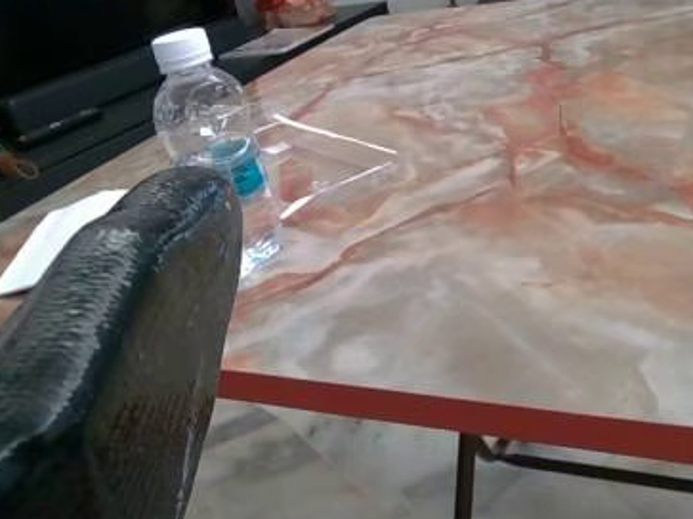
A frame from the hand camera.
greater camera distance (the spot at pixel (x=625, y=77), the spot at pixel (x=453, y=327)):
The spot at pixel (x=625, y=77)
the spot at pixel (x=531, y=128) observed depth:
58.4 cm
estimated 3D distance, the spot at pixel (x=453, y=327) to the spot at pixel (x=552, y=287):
5.6 cm
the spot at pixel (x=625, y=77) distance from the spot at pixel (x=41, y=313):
67.0 cm
